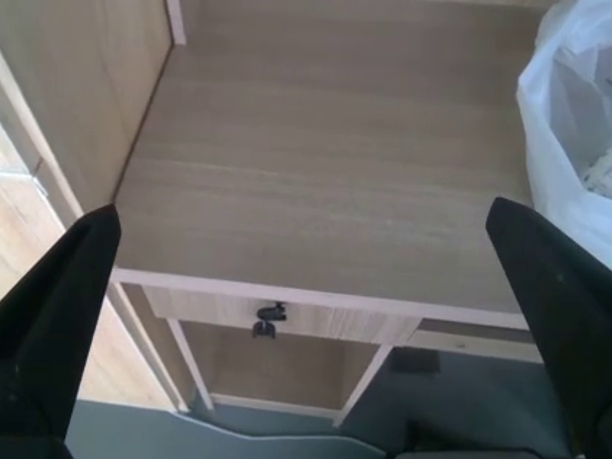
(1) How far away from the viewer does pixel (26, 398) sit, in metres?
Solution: ~0.077m
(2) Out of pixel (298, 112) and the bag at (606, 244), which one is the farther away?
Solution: Pixel (298, 112)
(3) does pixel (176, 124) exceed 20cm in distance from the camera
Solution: Yes
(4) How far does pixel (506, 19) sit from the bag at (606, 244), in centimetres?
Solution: ~38.6cm
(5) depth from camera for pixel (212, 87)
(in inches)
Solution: ~21.4in
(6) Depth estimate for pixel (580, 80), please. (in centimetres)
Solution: ~58.7cm
